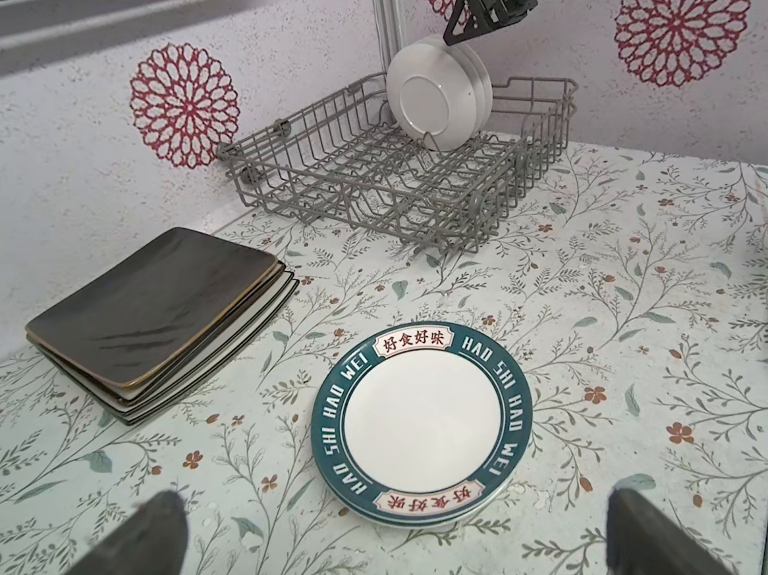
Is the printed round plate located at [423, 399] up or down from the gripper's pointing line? down
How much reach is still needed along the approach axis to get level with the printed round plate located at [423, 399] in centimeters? 23.0
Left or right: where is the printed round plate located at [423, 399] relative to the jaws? right
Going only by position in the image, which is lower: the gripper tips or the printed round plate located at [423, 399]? the gripper tips
